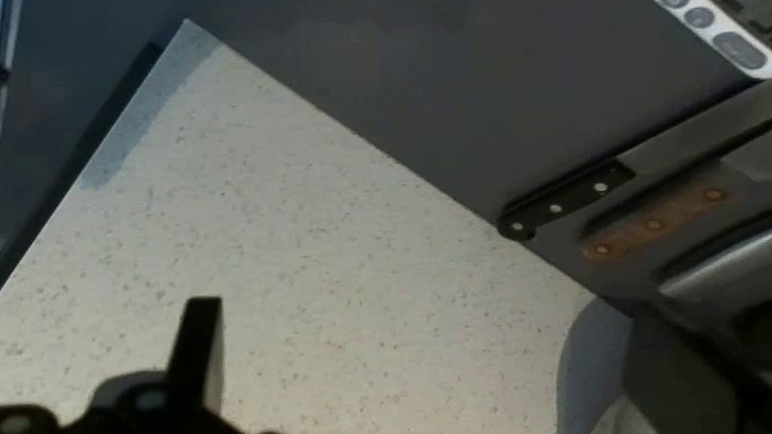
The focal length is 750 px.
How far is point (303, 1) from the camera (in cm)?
45.0
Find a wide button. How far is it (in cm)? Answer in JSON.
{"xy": [738, 50], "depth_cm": 33.3}
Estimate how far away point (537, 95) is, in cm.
43.4
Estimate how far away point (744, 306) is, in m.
0.519
